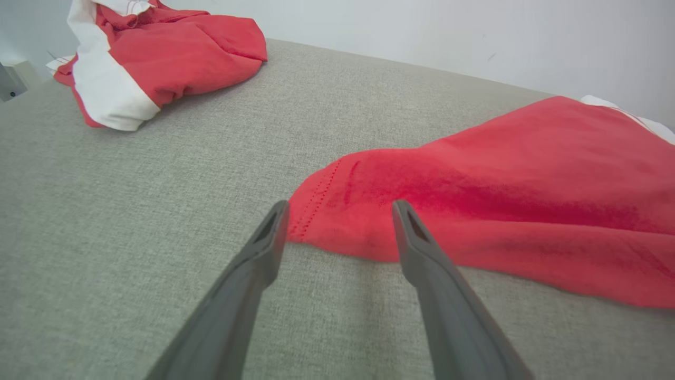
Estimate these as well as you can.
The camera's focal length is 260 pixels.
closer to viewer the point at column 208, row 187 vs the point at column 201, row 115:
point at column 208, row 187
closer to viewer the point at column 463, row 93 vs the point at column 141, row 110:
point at column 141, row 110
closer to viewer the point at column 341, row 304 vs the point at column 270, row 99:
point at column 341, row 304
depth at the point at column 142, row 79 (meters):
0.181
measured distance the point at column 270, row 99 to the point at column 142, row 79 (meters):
0.096
